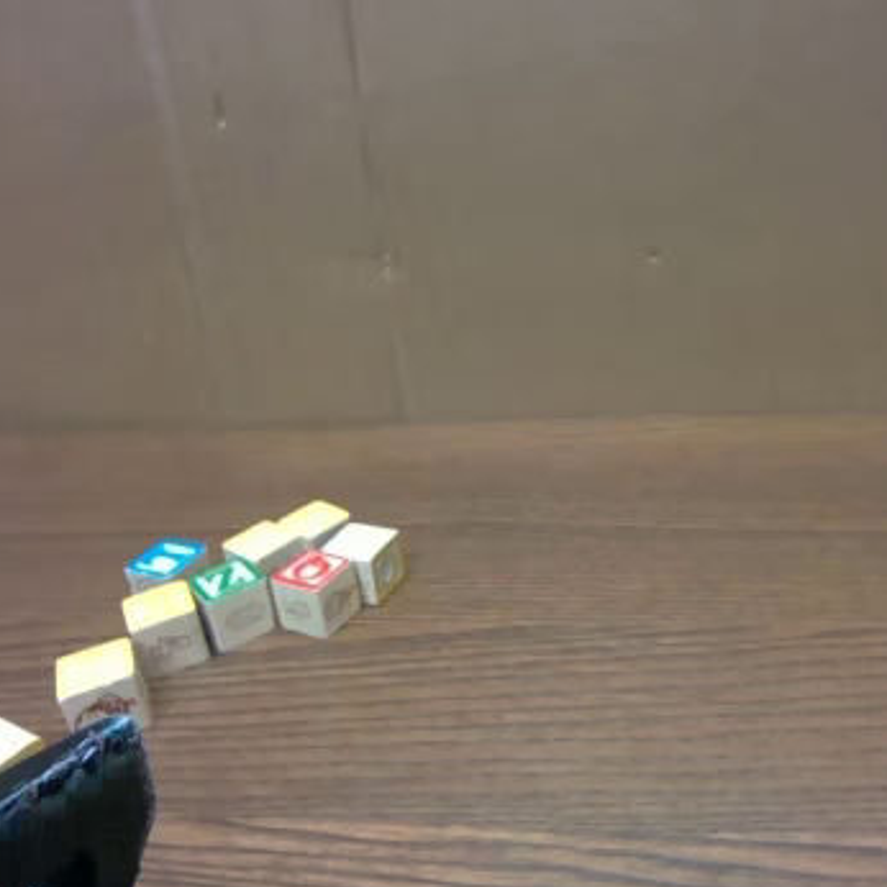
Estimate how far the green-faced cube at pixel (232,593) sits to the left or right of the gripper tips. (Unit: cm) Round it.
left 15 centimetres
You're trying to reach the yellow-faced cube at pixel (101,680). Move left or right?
left
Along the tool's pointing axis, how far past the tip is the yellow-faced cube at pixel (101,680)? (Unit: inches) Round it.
roughly 8 inches
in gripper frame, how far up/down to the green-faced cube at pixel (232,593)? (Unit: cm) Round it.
down 15 centimetres
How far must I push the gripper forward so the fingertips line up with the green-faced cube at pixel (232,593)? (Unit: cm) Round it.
roughly 26 centimetres
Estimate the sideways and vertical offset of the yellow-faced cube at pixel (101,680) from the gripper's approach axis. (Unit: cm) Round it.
left 19 centimetres / down 16 centimetres
